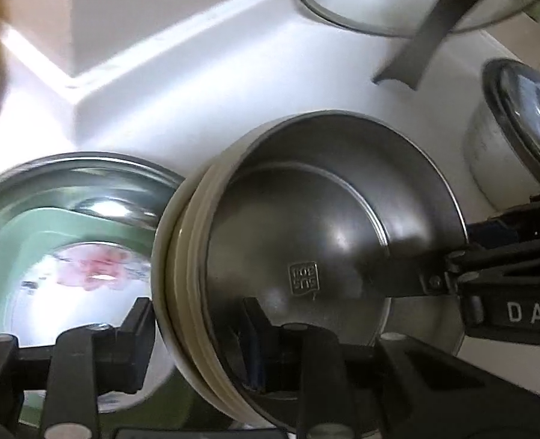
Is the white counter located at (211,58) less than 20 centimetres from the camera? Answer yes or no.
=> no
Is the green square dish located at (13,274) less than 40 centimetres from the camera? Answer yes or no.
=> yes
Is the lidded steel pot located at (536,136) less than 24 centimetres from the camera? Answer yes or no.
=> no
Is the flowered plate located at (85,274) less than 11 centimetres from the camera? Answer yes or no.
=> no
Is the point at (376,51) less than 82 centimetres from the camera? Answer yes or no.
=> yes
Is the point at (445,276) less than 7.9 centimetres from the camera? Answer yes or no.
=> no
